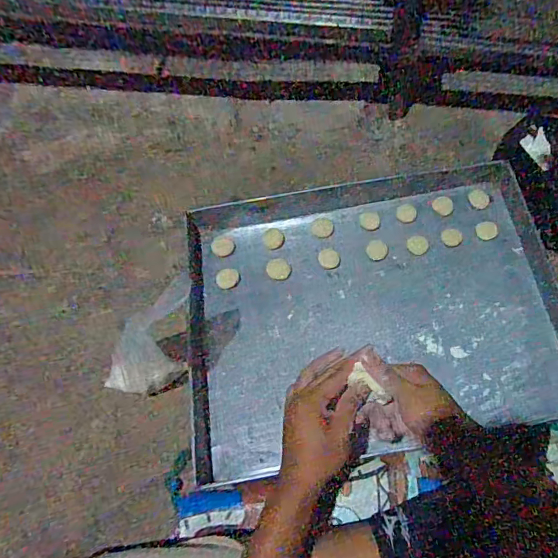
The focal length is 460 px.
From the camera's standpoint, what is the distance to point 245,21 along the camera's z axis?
34.14 inches

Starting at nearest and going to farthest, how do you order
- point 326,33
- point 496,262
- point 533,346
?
point 533,346 → point 496,262 → point 326,33

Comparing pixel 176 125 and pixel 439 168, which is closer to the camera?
pixel 439 168

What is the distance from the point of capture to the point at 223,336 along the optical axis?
2.260ft

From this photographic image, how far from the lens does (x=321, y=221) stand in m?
0.769

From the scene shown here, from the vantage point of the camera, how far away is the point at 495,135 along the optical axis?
77.0cm

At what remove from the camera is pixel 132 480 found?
613mm

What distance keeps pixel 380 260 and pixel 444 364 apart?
19.4 centimetres

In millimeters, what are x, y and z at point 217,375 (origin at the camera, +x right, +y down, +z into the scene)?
(-81, 135, 656)

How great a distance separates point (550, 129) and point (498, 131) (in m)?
0.083

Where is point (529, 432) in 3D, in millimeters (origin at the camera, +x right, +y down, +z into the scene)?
(327, 202, 543)

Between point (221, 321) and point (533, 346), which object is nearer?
point (533, 346)

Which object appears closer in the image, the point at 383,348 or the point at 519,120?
the point at 383,348

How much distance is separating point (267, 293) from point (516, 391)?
38.8 centimetres

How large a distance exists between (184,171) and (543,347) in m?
0.666

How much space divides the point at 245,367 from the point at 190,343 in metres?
0.084

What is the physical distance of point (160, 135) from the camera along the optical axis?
0.932 meters

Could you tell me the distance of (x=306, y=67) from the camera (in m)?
0.896

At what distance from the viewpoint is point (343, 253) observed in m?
0.731

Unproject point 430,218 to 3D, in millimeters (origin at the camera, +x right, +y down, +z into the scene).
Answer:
(244, -97, 734)

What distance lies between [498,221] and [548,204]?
8.0 centimetres

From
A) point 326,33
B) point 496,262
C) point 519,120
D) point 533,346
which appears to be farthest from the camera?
point 326,33

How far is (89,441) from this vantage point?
643mm
